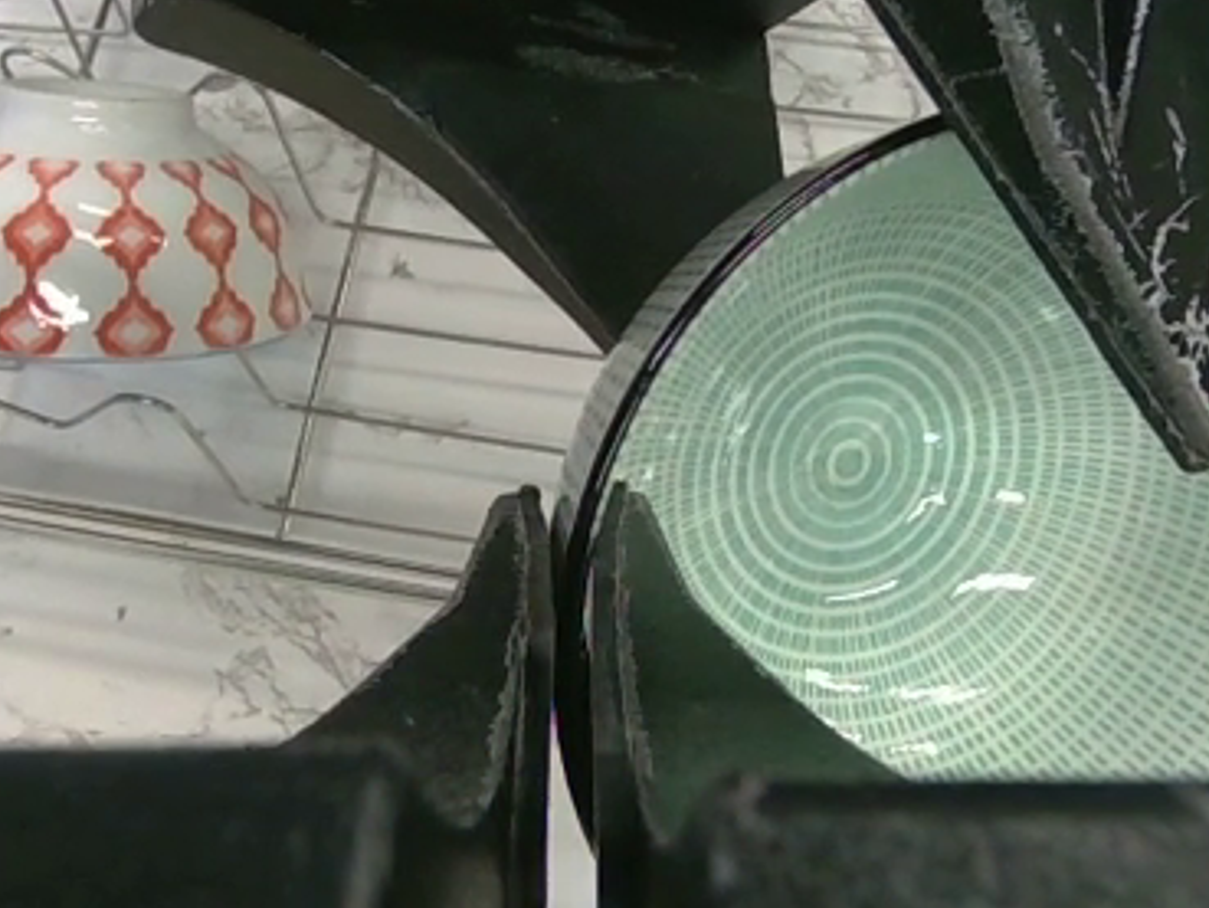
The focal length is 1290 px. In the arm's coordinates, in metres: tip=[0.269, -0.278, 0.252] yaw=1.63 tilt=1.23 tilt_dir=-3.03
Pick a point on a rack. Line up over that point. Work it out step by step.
Rack: pixel (339, 454)
Where the gripper would land: (707, 703)
Error right in the picture ≈ -0.113 m
Error up in the picture ≈ 0.077 m
Picture right, in the arm's axes = (cos(yaw), sin(yaw)) = (cos(1.63), sin(1.63)) = (-0.059, 0.998)
Picture up, in the arm's axes = (-sin(yaw), cos(yaw)) = (-0.998, -0.059)
Move = error right * picture right + error up * picture up = -0.113 * (-0.059, 0.998) + 0.077 * (-0.998, -0.059) = (-0.070, -0.117) m
New position = tip + move = (0.269, -0.278) + (-0.070, -0.117) = (0.199, -0.395) m
Distance to move = sqrt((-0.070)^2 + (-0.117)^2) = 0.136 m
Lined up before the move (within 0.02 m)? 0.136 >= 0.02, so no
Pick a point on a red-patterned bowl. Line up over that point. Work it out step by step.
Red-patterned bowl: pixel (76, 227)
Where the gripper would land: (707, 703)
Error right in the picture ≈ -0.135 m
Error up in the picture ≈ 0.097 m
Picture right, in the arm's axes = (cos(yaw), sin(yaw)) = (cos(1.63), sin(1.63)) = (-0.059, 0.998)
Picture up, in the arm's axes = (-sin(yaw), cos(yaw)) = (-0.998, -0.059)
Move = error right * picture right + error up * picture up = -0.135 * (-0.059, 0.998) + 0.097 * (-0.998, -0.059) = (-0.089, -0.140) m
New position = tip + move = (0.269, -0.278) + (-0.089, -0.140) = (0.180, -0.418) m
Distance to move = sqrt((-0.089)^2 + (-0.140)^2) = 0.166 m
Lined up before the move (within 0.02 m)? 0.166 >= 0.02, so no
